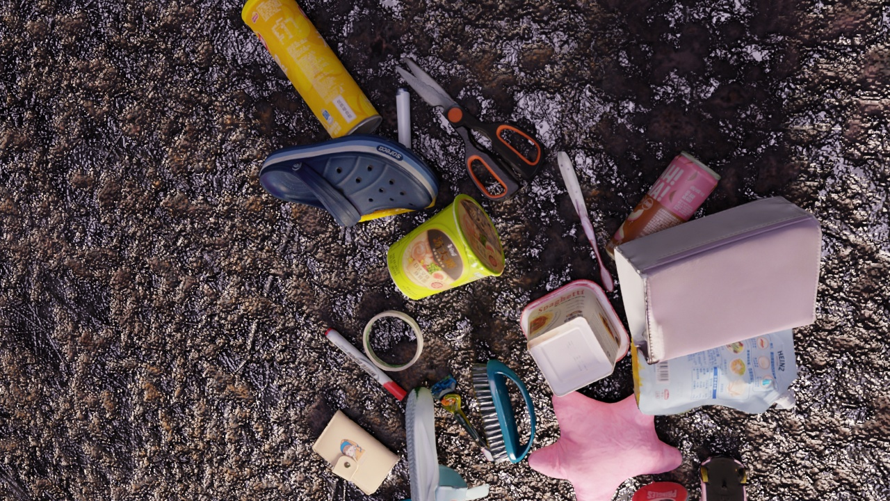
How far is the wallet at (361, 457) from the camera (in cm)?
94.1
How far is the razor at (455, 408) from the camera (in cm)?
88.7
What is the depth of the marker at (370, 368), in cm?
91.2
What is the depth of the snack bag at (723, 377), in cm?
77.0
